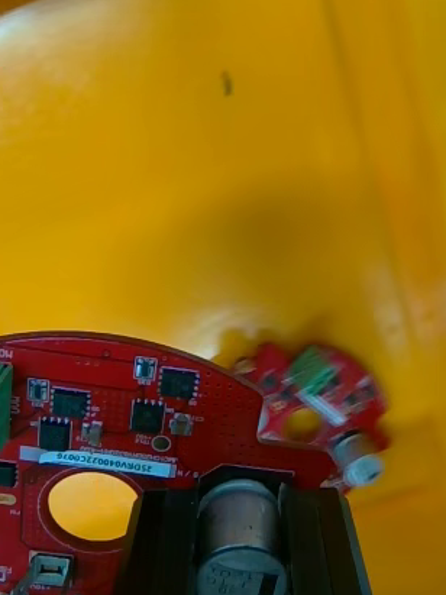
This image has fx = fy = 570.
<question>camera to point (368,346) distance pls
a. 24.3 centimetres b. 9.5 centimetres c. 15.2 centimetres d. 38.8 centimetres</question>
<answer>a.</answer>
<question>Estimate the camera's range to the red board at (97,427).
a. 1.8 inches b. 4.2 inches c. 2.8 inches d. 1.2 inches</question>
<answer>b.</answer>
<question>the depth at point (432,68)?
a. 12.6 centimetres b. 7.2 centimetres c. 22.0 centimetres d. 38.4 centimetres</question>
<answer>a.</answer>
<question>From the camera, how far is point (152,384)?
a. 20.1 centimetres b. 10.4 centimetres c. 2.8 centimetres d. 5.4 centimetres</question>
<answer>b.</answer>
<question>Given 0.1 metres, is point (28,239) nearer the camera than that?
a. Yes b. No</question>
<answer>b.</answer>
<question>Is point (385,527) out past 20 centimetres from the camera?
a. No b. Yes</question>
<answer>b.</answer>
